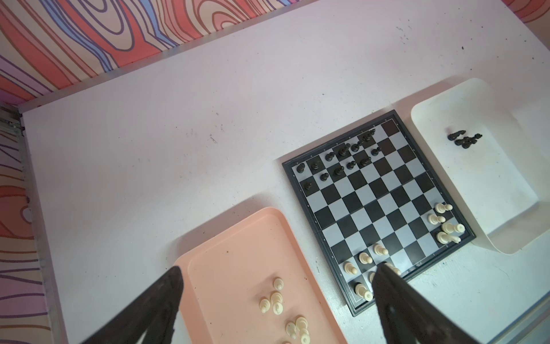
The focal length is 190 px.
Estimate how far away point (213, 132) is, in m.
0.377
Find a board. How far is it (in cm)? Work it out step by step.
Pixel: (371, 204)
Endpoints: (317, 240), (432, 168)
Size in the image = √((432 - 317)² + (240 - 168)²) = 136 px
Actual size ≈ 24.6 cm
Depth = focal length · actual size / size in the image = 190 · 24.6 / 136 = 34.4 cm
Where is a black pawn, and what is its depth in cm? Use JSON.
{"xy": [459, 133], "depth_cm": 37.9}
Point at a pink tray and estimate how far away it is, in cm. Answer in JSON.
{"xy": [232, 268], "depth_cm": 31.6}
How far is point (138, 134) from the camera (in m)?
0.371
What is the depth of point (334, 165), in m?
0.347
